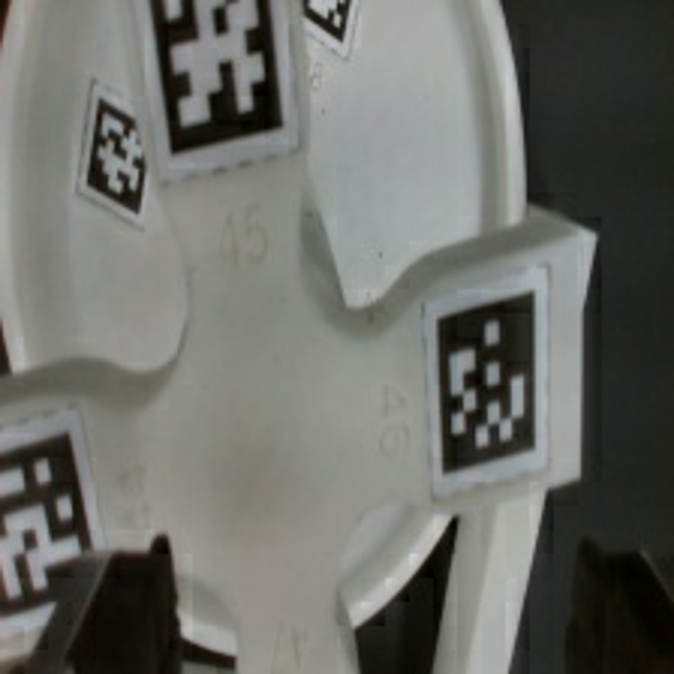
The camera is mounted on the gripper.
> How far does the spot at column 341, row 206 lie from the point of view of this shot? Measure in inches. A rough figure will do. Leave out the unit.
8
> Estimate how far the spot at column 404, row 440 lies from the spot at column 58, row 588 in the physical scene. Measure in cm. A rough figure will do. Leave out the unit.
7
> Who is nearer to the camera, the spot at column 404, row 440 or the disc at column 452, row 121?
spot at column 404, row 440
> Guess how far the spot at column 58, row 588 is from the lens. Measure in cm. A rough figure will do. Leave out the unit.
9
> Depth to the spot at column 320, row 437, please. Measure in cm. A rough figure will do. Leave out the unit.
10
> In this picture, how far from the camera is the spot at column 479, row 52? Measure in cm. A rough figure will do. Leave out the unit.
19
